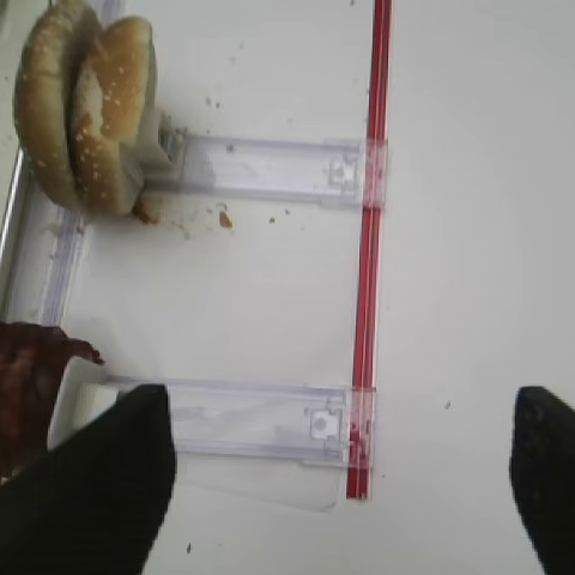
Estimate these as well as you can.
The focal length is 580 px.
Operator check: the patties @ (6, 397) left or right of TCP?
A. left
B. right
A
Robot self-check: advance 5.2 cm in gripper direction; still short of the patties @ (6, 397)?
A. Yes
B. No
A
